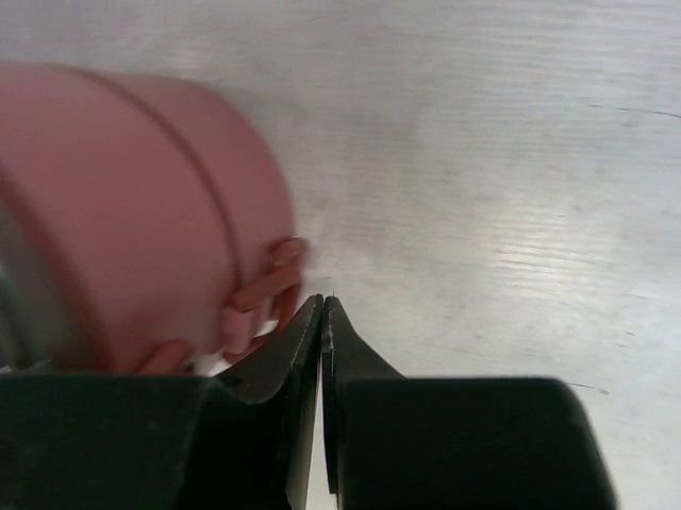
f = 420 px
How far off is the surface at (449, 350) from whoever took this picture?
8.8 inches
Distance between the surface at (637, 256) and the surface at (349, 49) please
6.3 inches
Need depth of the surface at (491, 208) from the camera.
7.6 inches
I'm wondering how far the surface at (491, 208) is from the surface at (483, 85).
2.1 inches
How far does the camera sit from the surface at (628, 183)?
7.0 inches
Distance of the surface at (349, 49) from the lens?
7.2 inches
